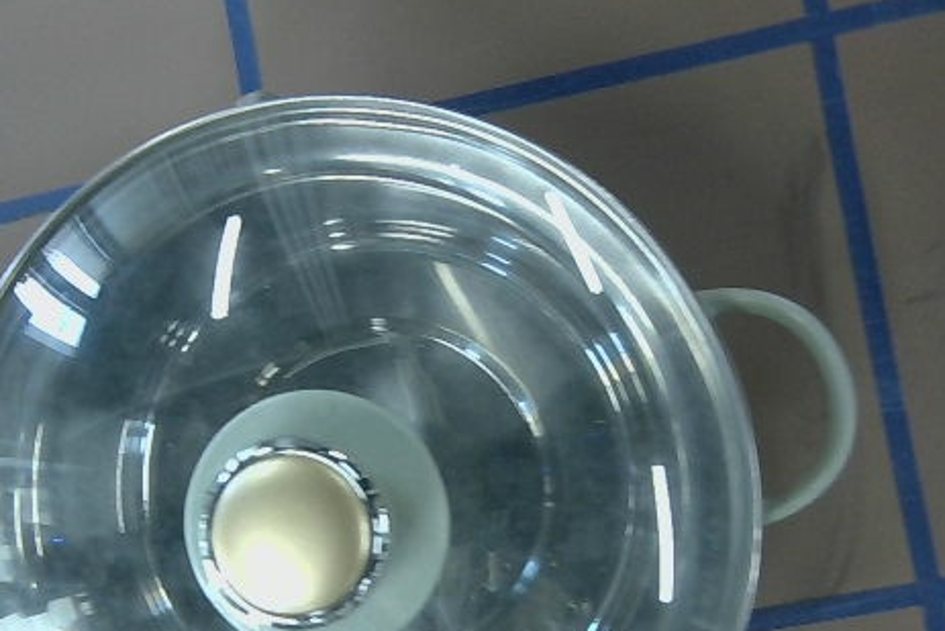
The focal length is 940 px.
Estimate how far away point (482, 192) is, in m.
0.285
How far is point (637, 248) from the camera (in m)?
0.269
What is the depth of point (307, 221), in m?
0.305
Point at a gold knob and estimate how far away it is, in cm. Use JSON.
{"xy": [292, 525], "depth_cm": 23.6}
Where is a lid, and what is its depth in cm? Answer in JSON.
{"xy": [352, 478], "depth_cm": 24.0}
